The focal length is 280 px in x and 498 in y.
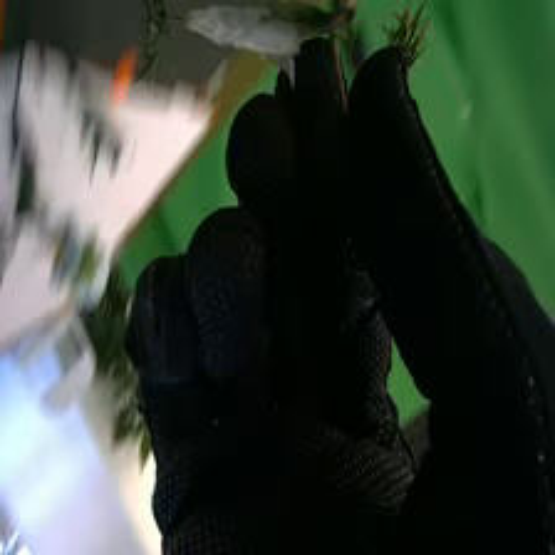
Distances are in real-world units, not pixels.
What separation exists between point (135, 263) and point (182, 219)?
0.268m

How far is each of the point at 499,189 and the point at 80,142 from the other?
1493mm

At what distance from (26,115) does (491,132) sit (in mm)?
1476

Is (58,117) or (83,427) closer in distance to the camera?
(58,117)

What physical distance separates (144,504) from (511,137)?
318.9 centimetres

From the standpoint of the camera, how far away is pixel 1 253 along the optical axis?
22.2cm

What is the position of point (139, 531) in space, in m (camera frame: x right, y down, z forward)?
(-1.337, 1.376, 2.649)

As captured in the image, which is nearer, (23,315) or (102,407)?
(23,315)

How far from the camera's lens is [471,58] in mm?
1126

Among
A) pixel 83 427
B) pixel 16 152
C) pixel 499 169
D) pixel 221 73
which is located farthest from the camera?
pixel 83 427

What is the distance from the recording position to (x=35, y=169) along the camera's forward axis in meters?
0.188

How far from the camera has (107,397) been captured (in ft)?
8.682

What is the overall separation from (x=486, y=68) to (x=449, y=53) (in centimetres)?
15.3

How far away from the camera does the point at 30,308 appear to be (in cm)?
34.2

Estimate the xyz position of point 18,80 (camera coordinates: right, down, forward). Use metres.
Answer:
(-0.128, -0.054, 0.136)

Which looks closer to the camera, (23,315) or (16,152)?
(16,152)

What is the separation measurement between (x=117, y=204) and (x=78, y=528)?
3108mm

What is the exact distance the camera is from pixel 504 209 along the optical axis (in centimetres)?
121.5

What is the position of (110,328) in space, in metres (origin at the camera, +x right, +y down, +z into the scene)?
(-1.619, 0.284, 2.651)

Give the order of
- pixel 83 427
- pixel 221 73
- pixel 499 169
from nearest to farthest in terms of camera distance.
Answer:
pixel 221 73
pixel 499 169
pixel 83 427

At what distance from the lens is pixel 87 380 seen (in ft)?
7.866

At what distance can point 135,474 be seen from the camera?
2.703 metres

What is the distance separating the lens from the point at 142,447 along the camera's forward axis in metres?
2.768
